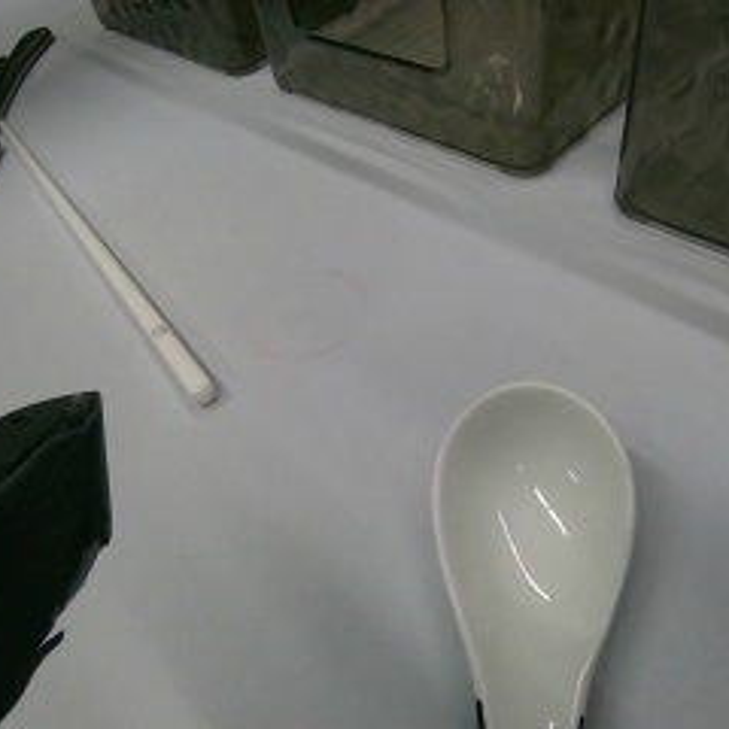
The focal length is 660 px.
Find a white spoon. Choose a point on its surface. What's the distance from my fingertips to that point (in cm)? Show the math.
Where the fingertips would meet: at (407, 402), depth ≈ 11.2 cm
White spoon: at (536, 502), depth ≈ 15.0 cm
Forward = object depth − fingertip depth = 15.0 − 11.2 = 3.8 cm
Right of the fingertips ≈ 3.2 cm
Down from the fingertips ≈ 2.5 cm
Straight-line distance = √(forward² + right² + down²) = √(3.8² + 3.2² + 2.5²) = 5.6 cm
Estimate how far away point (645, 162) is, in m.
0.197
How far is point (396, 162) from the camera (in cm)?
25.6
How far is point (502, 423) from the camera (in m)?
0.152
